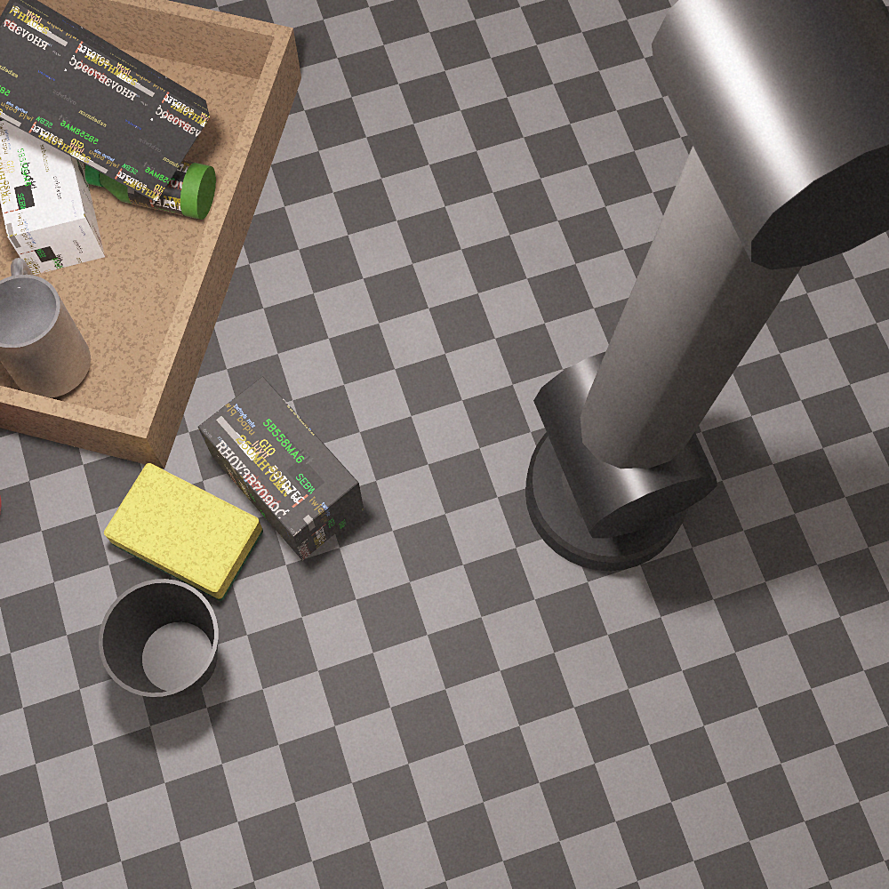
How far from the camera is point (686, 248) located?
68.9 centimetres

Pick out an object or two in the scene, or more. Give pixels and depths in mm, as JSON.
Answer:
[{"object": "box", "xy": [45, 203], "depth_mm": 1128}, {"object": "cup", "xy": [160, 639], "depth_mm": 1073}]

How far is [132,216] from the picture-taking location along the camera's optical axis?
3.951 ft

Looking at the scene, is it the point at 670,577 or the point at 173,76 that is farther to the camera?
the point at 173,76

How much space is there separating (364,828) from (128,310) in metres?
0.486

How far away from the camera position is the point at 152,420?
1.061 meters

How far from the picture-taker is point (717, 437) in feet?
3.727

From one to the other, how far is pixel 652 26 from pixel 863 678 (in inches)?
25.06

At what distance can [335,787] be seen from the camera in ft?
3.404

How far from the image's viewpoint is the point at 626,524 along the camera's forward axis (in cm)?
99.6

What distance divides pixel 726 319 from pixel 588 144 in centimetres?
55.0

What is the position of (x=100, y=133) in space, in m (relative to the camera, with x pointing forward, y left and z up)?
(1.091, 0.279, 0.253)

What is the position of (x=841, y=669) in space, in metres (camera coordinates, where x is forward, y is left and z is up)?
(1.069, -0.316, -0.180)

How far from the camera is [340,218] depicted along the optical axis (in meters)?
1.207

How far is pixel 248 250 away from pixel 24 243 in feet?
0.626

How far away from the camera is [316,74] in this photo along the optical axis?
4.132 feet

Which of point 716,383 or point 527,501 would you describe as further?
point 527,501

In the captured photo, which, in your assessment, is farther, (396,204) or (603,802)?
(396,204)
